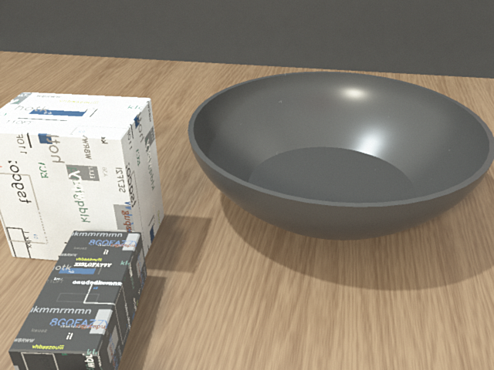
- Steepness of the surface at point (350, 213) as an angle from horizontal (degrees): 80
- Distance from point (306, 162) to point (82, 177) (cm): 20.1
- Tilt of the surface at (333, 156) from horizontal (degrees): 0
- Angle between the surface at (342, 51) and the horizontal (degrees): 90
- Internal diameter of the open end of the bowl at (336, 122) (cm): 20.8
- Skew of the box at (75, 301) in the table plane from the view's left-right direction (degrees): 87
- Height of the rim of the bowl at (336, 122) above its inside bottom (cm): 5.4
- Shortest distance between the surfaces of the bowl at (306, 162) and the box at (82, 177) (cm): 2.3
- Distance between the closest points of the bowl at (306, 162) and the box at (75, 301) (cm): 5.7
